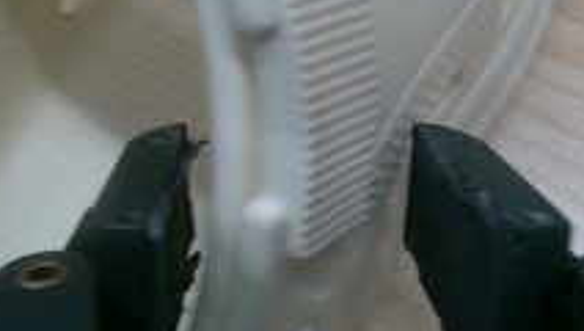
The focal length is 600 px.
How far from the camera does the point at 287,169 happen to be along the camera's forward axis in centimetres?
8.3

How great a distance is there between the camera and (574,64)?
14.8 centimetres

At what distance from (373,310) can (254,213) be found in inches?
2.42

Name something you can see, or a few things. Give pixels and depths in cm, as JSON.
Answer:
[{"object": "cream clog", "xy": [331, 17], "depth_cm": 6.9}]

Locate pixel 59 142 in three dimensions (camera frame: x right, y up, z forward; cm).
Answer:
(-6.7, 0.7, 16.7)

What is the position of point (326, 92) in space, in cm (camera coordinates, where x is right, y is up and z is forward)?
(0.5, 1.0, 8.1)

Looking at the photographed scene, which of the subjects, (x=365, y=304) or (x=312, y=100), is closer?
(x=312, y=100)

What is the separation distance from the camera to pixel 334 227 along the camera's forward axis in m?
0.082

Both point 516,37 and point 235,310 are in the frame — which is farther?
point 516,37

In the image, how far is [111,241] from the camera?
0.071 m

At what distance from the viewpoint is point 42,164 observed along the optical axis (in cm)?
16.4

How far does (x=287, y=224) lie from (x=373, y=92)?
2.2cm

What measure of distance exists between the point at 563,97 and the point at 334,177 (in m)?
0.086

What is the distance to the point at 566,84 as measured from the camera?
14.7cm

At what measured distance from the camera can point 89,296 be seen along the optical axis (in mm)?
64

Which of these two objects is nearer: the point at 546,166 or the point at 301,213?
the point at 301,213

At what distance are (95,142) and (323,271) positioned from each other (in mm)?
105

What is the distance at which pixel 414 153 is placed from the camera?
0.291ft
